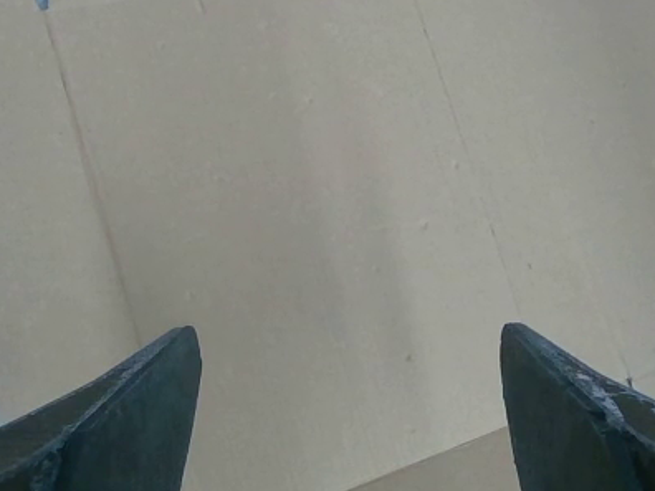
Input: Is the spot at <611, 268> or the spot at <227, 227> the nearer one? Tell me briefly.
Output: The spot at <227, 227>.
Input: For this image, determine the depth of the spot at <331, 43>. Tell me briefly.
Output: Looks like 33.5cm.
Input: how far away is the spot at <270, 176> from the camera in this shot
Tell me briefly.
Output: It's roughly 31.2cm from the lens.
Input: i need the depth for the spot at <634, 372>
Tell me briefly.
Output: Depth: 34.7cm.
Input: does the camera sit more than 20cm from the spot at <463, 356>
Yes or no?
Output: yes
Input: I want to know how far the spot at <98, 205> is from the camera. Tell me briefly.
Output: I'd estimate 28.8cm.
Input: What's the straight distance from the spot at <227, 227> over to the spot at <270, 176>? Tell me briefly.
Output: Looks like 3.3cm.
